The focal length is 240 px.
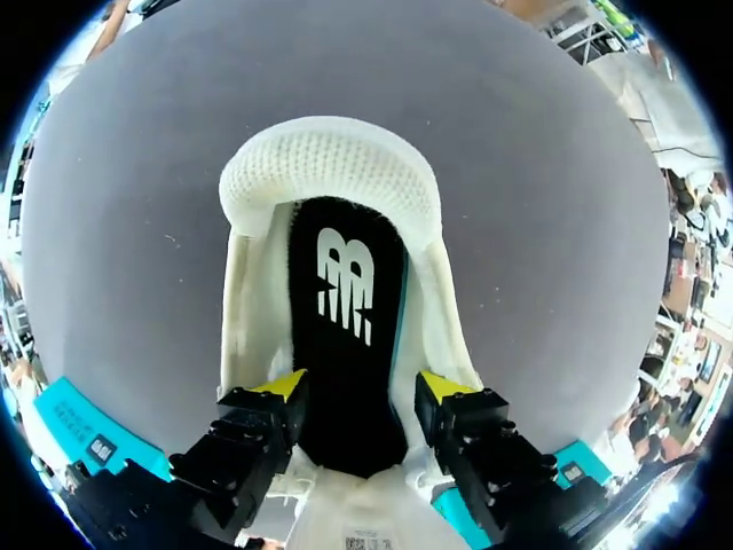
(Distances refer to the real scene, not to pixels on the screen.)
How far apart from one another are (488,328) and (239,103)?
262mm

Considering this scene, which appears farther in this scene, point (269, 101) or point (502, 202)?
point (502, 202)

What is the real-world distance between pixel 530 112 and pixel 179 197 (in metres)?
0.306

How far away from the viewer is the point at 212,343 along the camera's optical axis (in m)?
0.161

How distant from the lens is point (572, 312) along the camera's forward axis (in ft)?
0.616

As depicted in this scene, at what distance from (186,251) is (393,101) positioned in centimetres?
18.6

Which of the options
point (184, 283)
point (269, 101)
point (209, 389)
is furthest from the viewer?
point (209, 389)

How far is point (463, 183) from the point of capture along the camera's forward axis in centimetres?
15.3

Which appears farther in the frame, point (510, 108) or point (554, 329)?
point (554, 329)

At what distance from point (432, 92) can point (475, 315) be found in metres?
0.176

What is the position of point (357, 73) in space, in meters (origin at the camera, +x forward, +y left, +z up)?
(0.129, 0.005, 0.150)

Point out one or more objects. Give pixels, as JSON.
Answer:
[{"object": "white tongue", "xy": [344, 510]}, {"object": "white knit heel collar", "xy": [330, 173]}, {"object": "black insole", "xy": [344, 287]}]

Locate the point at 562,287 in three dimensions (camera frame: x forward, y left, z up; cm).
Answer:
(18.0, -19.5, -0.6)

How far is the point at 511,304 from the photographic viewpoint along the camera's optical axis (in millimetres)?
176

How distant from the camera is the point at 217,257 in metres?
0.149

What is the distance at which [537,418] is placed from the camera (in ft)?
0.719

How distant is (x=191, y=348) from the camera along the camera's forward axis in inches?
6.33

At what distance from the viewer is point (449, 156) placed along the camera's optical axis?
14.8cm
